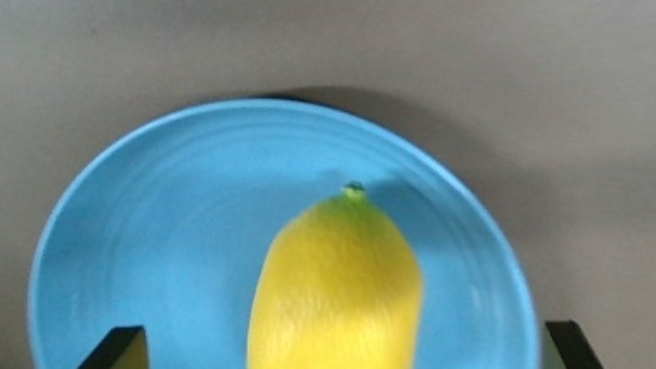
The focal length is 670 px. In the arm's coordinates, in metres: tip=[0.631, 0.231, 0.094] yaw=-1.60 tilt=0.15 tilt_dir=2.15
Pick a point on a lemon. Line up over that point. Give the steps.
Lemon: at (334, 317)
Going straight down, the gripper lands at: (381, 225)
Error right in the picture ≈ -0.012 m
Error up in the picture ≈ -0.021 m
Picture right, in the arm's axes = (cos(yaw), sin(yaw)) = (cos(-1.60), sin(-1.60)) = (-0.029, -1.000)
Picture up, in the arm's axes = (-sin(yaw), cos(yaw)) = (1.000, -0.029)
Move = error right × picture right + error up × picture up = -0.012 × (-0.029, -1.000) + (-0.021) × (1.000, -0.029) = (-0.021, 0.013) m
New position = tip + move = (0.631, 0.231) + (-0.021, 0.013) = (0.610, 0.244) m
Length of the move = √((-0.021)² + 0.013²) = 0.025 m
Already lined up (within 0.02 m)? 0.025 ≥ 0.02, so no
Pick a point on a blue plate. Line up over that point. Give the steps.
Blue plate: at (144, 241)
Going straight down, the gripper lands at: (381, 225)
Error right in the picture ≈ -0.100 m
Error up in the picture ≈ -0.022 m
Picture right, in the arm's axes = (cos(yaw), sin(yaw)) = (cos(-1.60), sin(-1.60)) = (-0.029, -1.000)
Picture up, in the arm's axes = (-sin(yaw), cos(yaw)) = (1.000, -0.029)
Move = error right × picture right + error up × picture up = -0.100 × (-0.029, -1.000) + (-0.022) × (1.000, -0.029) = (-0.019, 0.101) m
New position = tip + move = (0.631, 0.231) + (-0.019, 0.101) = (0.612, 0.332) m
Length of the move = √((-0.019)² + 0.101²) = 0.103 m
Already lined up (within 0.02 m)? 0.103 ≥ 0.02, so no
